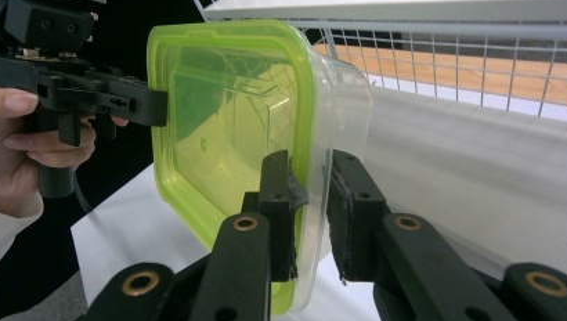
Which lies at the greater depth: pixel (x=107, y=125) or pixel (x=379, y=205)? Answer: Looks like pixel (x=107, y=125).
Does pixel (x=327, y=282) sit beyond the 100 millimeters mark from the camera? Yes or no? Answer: yes
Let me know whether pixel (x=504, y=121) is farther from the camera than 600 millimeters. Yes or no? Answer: no
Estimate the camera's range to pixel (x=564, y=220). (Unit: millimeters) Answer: Approximately 221 millimeters.
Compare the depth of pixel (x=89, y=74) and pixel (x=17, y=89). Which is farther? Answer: Pixel (x=89, y=74).
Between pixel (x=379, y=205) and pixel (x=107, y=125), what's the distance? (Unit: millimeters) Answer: About 230 millimeters.
